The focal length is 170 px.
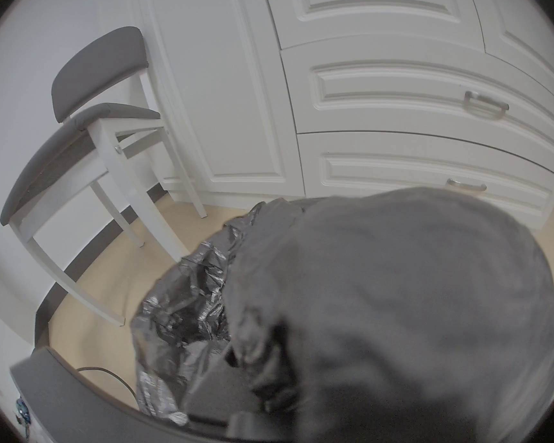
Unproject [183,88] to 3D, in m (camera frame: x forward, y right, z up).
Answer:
(0.359, -0.272, 0.387)

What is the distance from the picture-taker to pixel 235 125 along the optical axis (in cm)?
39.6

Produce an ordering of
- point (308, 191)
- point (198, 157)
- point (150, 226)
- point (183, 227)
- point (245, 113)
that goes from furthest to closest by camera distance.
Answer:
1. point (183, 227)
2. point (198, 157)
3. point (308, 191)
4. point (245, 113)
5. point (150, 226)

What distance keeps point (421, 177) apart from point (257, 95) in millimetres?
408

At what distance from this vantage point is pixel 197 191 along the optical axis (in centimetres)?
68.7

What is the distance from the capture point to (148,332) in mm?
90

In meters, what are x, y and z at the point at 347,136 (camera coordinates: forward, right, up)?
(0.309, 0.148, 0.177)

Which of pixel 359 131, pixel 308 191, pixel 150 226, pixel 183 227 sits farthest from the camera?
pixel 183 227

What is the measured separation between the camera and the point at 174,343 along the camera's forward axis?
0.316ft

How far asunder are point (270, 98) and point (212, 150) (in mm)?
264

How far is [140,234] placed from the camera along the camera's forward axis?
677mm

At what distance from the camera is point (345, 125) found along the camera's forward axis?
29.6 cm

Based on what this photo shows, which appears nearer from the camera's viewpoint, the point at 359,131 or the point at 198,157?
the point at 359,131

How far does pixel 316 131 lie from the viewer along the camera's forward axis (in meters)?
0.329

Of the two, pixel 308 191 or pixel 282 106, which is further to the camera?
pixel 308 191

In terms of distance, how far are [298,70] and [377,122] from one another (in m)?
0.185

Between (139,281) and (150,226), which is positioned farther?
(139,281)

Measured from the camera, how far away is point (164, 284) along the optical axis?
125mm

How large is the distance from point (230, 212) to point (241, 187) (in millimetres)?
139

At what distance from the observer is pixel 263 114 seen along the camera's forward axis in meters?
0.347

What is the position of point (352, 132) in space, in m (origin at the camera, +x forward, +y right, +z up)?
(0.299, 0.155, 0.181)

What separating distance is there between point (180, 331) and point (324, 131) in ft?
1.302

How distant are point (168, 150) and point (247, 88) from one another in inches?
13.49
